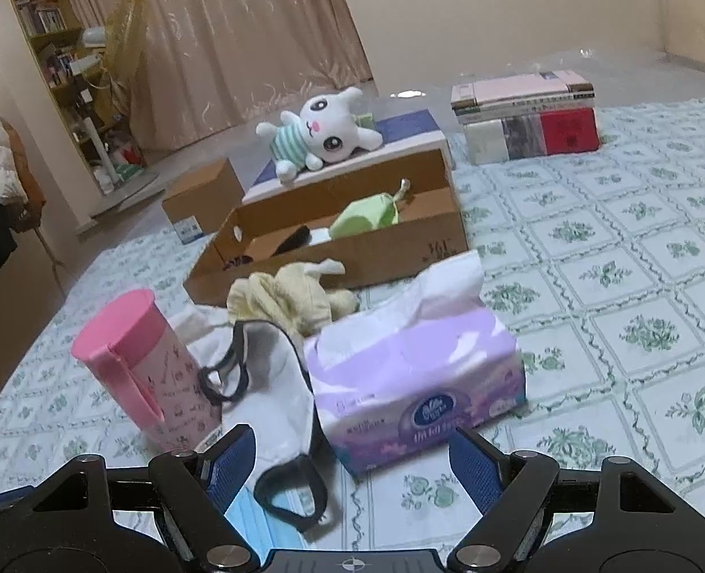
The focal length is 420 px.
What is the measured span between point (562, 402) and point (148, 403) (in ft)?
1.040

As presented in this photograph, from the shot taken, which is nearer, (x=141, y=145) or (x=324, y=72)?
(x=324, y=72)

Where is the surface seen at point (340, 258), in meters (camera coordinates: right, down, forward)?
(-0.012, -0.029, 0.450)

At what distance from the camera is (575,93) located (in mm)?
553

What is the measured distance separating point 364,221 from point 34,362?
0.650m

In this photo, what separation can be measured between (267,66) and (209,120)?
17.66 inches

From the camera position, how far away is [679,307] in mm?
291

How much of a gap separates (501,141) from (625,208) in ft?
0.862

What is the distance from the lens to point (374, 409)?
9.76 inches

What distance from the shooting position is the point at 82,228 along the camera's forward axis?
1.706m

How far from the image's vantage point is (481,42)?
1.290 m

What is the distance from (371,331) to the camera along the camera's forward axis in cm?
28.8

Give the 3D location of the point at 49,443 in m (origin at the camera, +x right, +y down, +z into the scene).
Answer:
(-0.396, 0.191, 0.424)

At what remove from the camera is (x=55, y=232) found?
5.175 feet

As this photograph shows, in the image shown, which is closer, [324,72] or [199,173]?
[199,173]

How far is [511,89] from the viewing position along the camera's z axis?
24.49 inches

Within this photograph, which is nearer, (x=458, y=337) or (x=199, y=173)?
(x=458, y=337)
